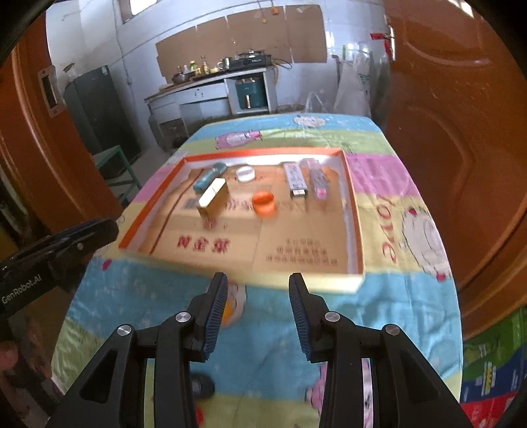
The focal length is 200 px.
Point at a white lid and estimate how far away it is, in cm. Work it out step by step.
Position in the image: (245, 174)
Opposite edges: (235, 176), (255, 172)
Apparent size = √((255 − 235)² + (176 − 172)²) = 20 px
Physical size ≈ 3.2 cm
Distance from the camera = focal length × physical size ÷ apparent size = 200 × 3.2 ÷ 20 = 32.0 cm
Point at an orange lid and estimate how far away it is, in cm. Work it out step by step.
Position in the image: (263, 202)
Opposite edges: (252, 206), (274, 201)
Apparent size = √((274 − 252)² + (206 − 201)²) = 23 px
Physical size ≈ 2.9 cm
Distance from the camera = focal length × physical size ÷ apparent size = 200 × 2.9 ÷ 23 = 25.2 cm
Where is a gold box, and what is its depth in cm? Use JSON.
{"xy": [213, 196], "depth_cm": 27.6}
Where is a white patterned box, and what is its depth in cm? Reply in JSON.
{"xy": [296, 179], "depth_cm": 28.5}
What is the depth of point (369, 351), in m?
0.062
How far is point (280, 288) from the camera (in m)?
0.196
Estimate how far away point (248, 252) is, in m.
0.231
